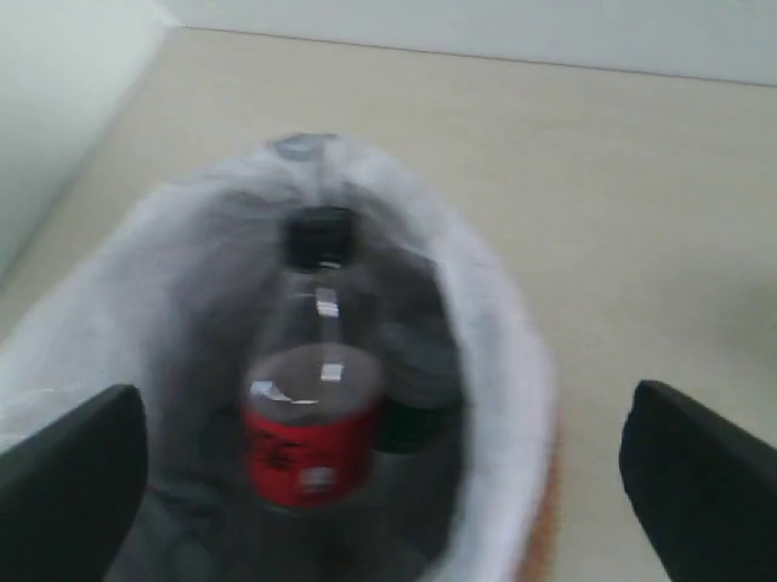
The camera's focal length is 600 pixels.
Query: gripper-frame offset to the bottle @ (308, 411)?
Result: Left 3.2 centimetres; down 7.8 centimetres; forward 12.1 centimetres
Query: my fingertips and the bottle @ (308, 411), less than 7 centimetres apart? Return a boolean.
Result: False
